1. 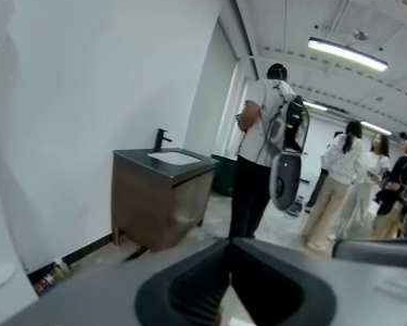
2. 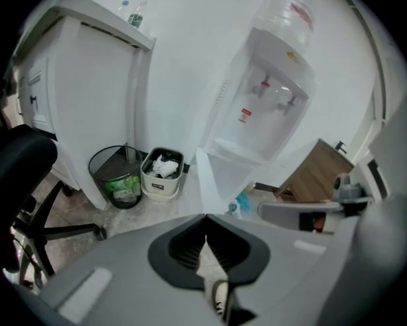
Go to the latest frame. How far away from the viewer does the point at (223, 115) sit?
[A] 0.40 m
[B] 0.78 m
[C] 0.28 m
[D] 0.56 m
[C] 0.28 m
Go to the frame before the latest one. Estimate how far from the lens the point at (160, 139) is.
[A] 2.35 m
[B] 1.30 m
[B] 1.30 m
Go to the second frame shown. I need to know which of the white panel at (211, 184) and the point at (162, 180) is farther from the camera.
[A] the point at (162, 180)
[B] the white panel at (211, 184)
[A] the point at (162, 180)
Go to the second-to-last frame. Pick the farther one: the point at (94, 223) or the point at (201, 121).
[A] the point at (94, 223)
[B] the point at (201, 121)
[B] the point at (201, 121)
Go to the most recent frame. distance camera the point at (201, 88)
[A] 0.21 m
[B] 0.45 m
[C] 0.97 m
[B] 0.45 m
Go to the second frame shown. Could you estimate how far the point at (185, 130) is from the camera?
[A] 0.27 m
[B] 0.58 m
[B] 0.58 m
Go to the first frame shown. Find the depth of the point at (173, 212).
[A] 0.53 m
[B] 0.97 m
[B] 0.97 m
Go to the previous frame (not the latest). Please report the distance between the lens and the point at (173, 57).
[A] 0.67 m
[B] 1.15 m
[B] 1.15 m
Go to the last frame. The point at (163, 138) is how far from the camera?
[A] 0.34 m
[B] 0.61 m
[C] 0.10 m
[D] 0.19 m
[B] 0.61 m
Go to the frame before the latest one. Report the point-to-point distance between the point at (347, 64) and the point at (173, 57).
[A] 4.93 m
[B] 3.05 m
[B] 3.05 m
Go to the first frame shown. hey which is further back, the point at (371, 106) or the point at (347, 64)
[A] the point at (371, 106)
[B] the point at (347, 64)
[A] the point at (371, 106)
